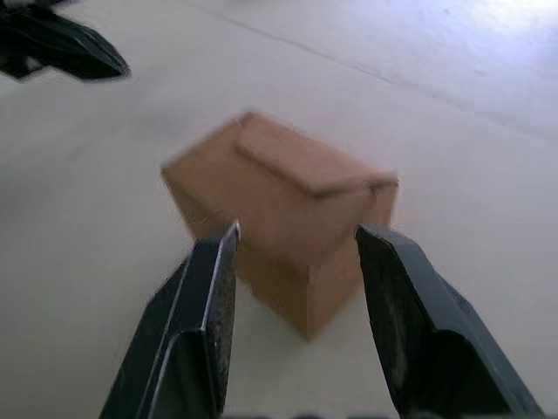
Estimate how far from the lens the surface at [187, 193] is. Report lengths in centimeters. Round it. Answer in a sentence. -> Relative to the camera, the surface at [187, 193] sits at a depth of 15 cm.
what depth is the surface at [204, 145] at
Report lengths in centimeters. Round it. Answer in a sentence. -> The camera is separated from the surface at [204, 145] by 17 cm.
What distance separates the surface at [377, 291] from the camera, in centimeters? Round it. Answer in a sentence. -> The camera sees the surface at [377, 291] at a depth of 8 cm.
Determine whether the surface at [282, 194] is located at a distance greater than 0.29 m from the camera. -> no
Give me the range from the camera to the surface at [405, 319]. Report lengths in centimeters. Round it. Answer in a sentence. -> Seen from the camera, the surface at [405, 319] lies at a depth of 7 cm.
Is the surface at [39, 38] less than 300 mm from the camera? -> yes
